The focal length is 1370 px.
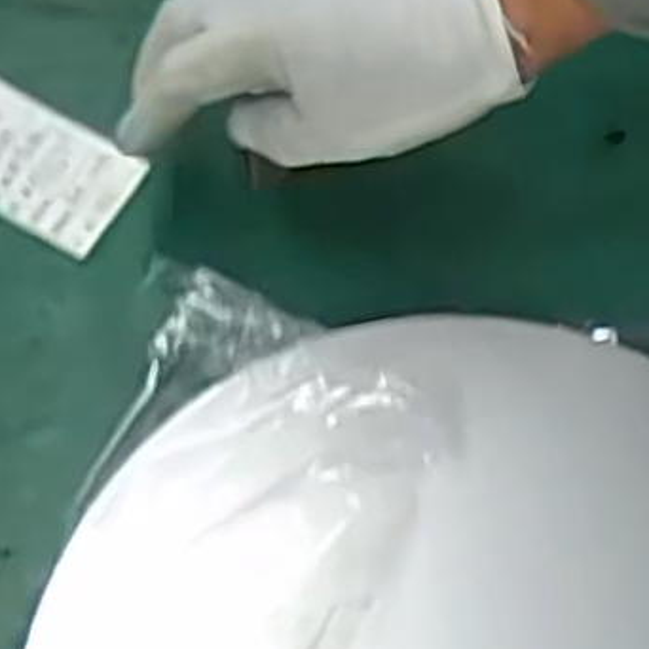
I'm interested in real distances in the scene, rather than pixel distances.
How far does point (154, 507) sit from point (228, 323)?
0.246ft

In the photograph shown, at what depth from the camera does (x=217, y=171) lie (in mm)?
573

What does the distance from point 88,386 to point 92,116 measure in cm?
12.5

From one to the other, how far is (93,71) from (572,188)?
212mm

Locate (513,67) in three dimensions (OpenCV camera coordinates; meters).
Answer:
(0.062, -0.086, 0.464)

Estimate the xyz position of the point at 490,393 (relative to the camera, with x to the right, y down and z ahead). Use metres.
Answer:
(0.064, 0.027, 0.547)

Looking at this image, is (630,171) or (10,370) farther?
(630,171)

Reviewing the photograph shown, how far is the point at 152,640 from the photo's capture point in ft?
1.638

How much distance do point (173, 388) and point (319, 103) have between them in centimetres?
12.4

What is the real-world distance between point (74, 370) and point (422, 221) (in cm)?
16.0

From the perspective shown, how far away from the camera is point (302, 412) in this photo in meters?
0.514

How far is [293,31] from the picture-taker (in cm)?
46.7

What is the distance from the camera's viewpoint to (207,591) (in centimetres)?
50.8

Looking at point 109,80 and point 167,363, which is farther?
point 109,80

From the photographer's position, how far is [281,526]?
51.9 centimetres

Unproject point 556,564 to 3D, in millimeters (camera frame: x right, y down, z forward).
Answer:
(88, 92, 547)

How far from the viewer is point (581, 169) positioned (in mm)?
604

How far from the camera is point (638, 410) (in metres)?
0.556

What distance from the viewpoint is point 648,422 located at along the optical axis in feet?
1.825

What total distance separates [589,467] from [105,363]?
0.193 m
